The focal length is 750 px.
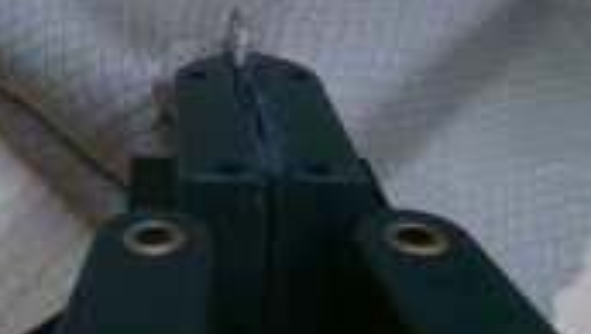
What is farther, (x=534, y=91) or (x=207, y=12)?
(x=534, y=91)

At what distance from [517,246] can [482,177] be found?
0.015 metres

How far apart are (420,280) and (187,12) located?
0.267 feet

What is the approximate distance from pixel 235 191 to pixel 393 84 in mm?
55

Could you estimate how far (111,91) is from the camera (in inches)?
4.24

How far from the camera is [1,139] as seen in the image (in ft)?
0.422

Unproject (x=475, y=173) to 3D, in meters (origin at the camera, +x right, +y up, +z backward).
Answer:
(0.034, -0.001, -0.153)

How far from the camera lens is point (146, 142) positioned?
0.106m

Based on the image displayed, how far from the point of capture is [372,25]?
12.2 cm

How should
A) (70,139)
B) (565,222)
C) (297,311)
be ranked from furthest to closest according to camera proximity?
1. (565,222)
2. (70,139)
3. (297,311)

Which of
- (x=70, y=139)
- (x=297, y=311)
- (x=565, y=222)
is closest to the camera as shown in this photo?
(x=297, y=311)

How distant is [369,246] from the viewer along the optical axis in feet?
0.233

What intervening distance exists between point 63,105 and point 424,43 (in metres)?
0.060

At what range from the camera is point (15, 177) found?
127 mm

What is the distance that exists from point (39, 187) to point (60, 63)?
28mm

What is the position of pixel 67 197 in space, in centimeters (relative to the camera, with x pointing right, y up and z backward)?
(-4.0, -0.6, -12.6)

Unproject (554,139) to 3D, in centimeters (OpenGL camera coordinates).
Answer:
(5.3, 0.6, -16.7)

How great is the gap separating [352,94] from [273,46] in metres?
0.015

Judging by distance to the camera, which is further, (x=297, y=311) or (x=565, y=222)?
(x=565, y=222)

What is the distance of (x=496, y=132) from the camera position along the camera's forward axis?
0.528 feet

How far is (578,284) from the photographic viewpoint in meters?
0.151

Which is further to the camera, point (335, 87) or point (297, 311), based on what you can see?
point (335, 87)

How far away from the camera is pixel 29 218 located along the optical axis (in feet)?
0.409
